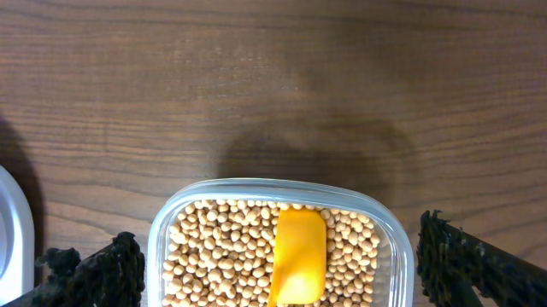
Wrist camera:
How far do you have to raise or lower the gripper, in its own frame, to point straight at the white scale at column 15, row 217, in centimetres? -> Down by 8.0 cm.
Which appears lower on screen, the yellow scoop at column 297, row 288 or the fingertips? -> The yellow scoop at column 297, row 288.
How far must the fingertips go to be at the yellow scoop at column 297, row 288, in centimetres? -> ~8.1 cm.
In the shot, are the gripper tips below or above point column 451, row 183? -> Below.
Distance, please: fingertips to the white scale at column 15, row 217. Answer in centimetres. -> ~26.5 cm.
